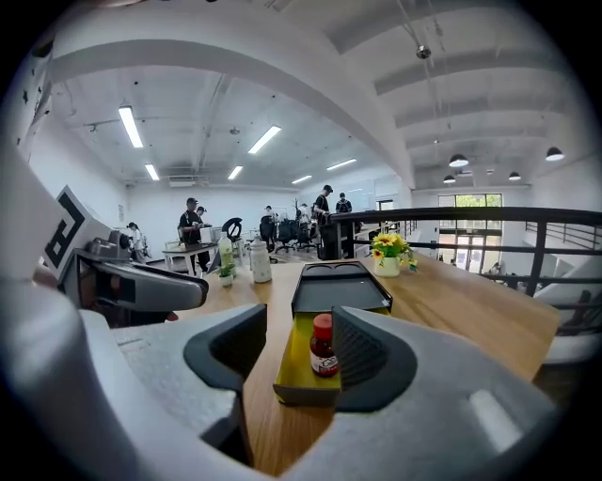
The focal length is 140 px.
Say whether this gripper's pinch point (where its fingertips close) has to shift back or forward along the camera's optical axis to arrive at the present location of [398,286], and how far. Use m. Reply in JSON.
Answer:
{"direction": "forward", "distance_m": 0.289}

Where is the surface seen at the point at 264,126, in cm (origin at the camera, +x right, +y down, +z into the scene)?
(-86.2, -285.7, 301.0)

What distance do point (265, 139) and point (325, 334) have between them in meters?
3.341

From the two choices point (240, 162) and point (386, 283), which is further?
point (240, 162)

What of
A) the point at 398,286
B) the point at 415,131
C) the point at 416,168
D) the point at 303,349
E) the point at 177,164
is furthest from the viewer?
the point at 416,168

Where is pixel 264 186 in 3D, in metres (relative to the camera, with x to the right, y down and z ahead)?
(-1.464, -2.259, 5.834)

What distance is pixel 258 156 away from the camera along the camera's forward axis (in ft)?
14.752

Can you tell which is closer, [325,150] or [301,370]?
[301,370]

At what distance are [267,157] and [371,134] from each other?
3.994m

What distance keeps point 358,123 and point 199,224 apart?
3.050 meters

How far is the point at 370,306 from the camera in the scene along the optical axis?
24.7 centimetres

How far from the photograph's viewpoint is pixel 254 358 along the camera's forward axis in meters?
0.070

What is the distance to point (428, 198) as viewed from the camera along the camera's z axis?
4.225 m

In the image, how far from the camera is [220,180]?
500.8 cm

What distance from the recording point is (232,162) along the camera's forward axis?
461.1 centimetres

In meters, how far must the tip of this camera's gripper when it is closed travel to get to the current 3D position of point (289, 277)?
0.498

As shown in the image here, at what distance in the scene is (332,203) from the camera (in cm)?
539.3

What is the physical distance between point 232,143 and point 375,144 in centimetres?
376.6

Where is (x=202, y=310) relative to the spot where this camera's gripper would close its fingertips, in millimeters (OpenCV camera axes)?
(-286, 165, 253)

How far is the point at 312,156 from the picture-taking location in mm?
4977

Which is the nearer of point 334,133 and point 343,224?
point 343,224

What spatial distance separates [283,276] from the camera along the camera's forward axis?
0.607m

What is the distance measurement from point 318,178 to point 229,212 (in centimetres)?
386.4

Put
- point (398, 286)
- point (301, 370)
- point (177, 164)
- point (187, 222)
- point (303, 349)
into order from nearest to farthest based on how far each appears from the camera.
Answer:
1. point (301, 370)
2. point (303, 349)
3. point (398, 286)
4. point (187, 222)
5. point (177, 164)

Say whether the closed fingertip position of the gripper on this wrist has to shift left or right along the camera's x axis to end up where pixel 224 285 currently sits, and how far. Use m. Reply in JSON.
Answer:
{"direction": "left", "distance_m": 0.293}

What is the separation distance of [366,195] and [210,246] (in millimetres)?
4813

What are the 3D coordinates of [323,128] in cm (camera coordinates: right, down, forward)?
(66.3, -303.6, 330.1)
